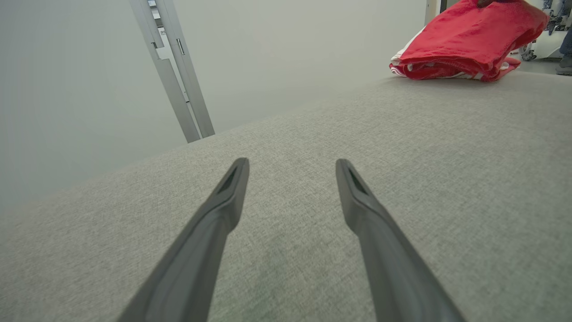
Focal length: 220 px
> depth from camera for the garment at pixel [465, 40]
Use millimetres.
321 mm
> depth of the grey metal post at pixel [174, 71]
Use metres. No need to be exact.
0.52 m
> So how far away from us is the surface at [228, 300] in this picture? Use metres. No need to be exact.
0.10 m
